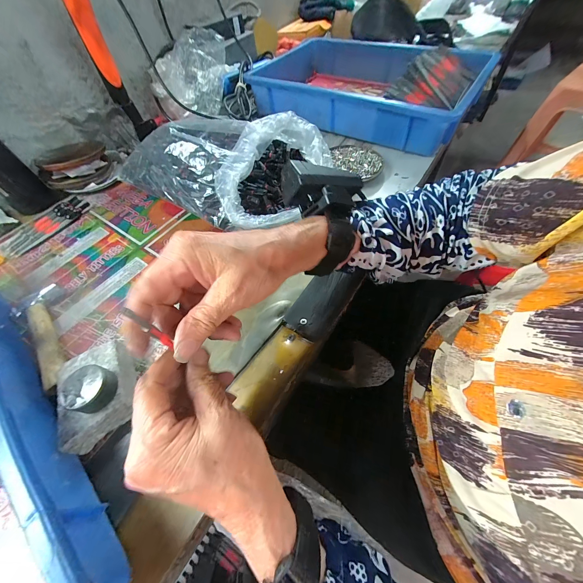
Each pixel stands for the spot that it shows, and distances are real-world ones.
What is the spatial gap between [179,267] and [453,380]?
0.931 ft

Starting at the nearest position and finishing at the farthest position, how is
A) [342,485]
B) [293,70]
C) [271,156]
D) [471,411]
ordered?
[471,411]
[342,485]
[271,156]
[293,70]

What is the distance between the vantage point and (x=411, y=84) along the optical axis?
0.434 meters

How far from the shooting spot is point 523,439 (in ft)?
0.598

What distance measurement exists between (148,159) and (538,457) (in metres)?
0.548

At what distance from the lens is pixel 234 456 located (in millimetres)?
152

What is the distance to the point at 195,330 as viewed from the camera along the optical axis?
0.165 meters

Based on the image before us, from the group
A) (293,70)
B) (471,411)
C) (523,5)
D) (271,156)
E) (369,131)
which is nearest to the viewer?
(471,411)

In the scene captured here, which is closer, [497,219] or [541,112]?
[497,219]

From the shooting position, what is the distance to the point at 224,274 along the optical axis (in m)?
0.165

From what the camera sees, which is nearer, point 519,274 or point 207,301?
point 207,301

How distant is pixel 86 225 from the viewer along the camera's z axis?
427 millimetres

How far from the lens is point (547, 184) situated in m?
0.191

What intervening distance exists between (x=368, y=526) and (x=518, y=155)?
4.905ft

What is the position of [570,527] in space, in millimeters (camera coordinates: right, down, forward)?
(155, 131, 141)

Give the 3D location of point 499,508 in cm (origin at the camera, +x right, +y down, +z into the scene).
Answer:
(14.8, 15.5, 18.2)

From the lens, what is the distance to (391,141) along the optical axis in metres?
0.481

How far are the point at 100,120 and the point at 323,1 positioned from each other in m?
0.780

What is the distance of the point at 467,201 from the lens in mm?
240

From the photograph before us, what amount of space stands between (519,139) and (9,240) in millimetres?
1662

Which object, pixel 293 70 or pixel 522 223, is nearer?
pixel 522 223

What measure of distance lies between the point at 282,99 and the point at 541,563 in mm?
674

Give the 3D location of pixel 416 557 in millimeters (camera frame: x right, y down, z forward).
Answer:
(152, 322, 309)
